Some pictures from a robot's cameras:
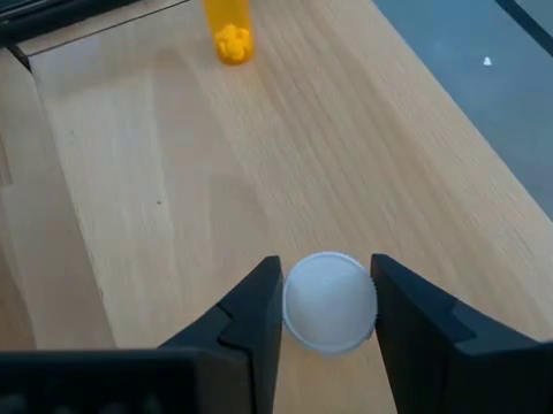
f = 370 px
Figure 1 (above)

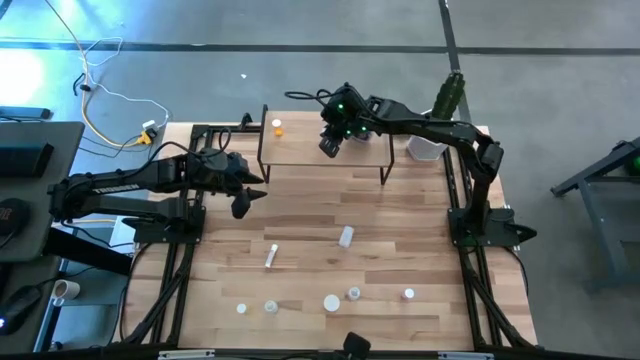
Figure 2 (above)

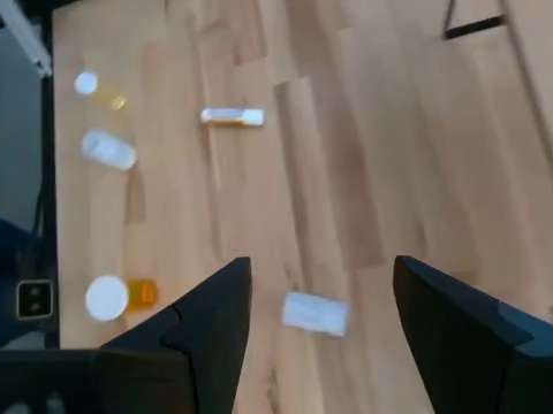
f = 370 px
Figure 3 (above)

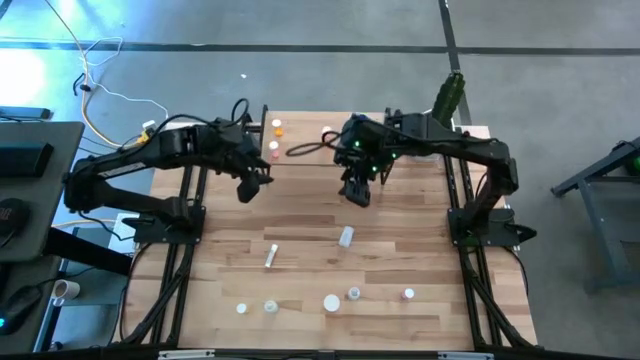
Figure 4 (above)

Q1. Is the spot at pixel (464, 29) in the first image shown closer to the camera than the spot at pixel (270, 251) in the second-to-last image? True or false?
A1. false

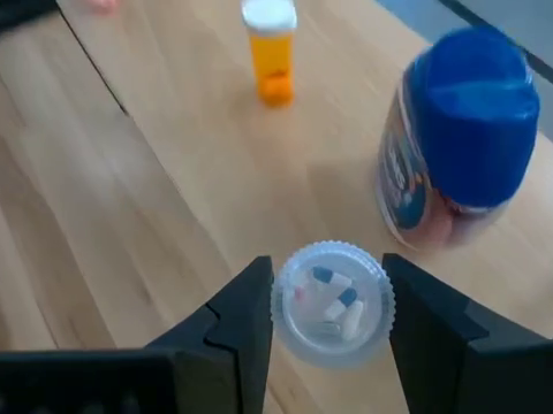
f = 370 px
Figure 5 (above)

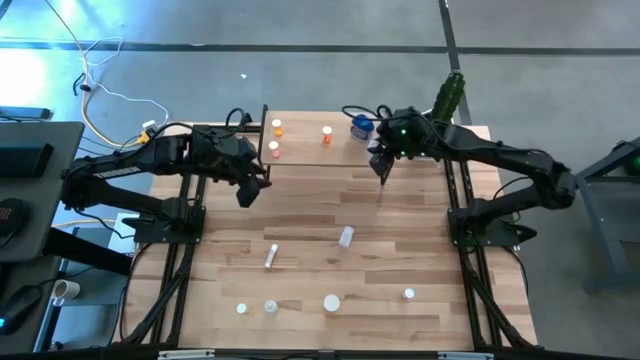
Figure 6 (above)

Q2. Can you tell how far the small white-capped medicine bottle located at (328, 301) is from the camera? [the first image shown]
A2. 3.8 inches

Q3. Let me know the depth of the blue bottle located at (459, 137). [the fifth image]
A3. 4.6 inches

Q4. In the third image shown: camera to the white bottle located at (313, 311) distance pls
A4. 14.2 inches

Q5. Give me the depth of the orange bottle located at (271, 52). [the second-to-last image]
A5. 7.7 inches

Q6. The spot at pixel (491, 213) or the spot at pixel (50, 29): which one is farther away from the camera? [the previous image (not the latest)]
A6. the spot at pixel (50, 29)

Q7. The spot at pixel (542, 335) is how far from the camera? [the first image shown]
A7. 5.7 inches

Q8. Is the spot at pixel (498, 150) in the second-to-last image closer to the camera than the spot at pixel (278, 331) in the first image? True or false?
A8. false

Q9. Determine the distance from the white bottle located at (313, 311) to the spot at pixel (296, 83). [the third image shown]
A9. 10.2 inches

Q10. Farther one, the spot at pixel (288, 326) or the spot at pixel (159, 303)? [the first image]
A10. the spot at pixel (159, 303)

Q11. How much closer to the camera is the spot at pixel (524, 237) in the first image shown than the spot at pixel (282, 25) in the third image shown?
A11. 11.5 inches

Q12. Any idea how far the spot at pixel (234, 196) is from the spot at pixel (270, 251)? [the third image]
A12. 3.0 inches

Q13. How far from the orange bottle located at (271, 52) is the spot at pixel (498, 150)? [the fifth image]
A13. 4.9 inches

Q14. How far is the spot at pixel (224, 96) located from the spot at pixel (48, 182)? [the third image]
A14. 10.6 inches

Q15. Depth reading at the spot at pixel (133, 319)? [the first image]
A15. 6.2 inches

